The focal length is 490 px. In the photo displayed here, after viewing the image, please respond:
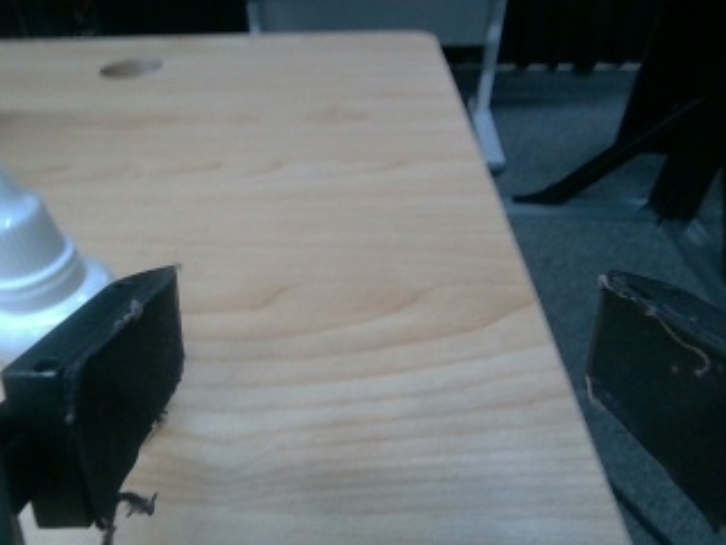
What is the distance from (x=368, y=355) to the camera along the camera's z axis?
6.45 inches

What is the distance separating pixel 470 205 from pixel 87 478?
201 millimetres

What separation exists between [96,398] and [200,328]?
110 mm

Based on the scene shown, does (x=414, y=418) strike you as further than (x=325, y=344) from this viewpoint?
No

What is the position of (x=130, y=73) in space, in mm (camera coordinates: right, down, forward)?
(-183, -156, 375)

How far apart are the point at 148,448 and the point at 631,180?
158.5 cm

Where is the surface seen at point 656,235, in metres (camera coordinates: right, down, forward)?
(0.728, -0.093, 1.262)

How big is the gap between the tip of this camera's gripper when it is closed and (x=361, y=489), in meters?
0.05

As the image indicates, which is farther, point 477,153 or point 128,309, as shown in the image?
point 477,153

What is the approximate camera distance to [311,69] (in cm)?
37.8

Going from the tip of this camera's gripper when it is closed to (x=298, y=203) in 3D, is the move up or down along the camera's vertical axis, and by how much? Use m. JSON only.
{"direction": "up", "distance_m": 0.039}

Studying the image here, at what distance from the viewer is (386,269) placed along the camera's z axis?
198 mm

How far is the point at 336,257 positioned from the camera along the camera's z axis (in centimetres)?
20.3

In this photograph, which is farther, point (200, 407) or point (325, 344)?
point (325, 344)

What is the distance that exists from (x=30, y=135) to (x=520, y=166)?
1.38 meters

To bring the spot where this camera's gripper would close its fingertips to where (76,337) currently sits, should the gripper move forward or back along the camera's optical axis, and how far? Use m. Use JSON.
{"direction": "back", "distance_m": 0.047}

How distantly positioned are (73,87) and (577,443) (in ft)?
1.30

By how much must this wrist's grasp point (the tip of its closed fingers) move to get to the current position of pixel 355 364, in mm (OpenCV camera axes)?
(-5, 23, 48)

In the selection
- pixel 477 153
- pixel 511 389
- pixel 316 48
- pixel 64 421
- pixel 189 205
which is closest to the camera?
pixel 64 421

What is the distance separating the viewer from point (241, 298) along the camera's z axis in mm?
184

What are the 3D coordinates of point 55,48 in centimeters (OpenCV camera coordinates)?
(-27.7, -20.2, 42.6)

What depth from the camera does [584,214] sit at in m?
1.33

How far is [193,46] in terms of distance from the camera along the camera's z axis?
427 millimetres

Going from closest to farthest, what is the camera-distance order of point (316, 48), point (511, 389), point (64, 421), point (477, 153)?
point (64, 421), point (511, 389), point (477, 153), point (316, 48)

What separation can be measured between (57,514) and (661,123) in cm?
134.9

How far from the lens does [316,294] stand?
18.6 cm

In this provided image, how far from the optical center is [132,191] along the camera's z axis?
0.793 feet
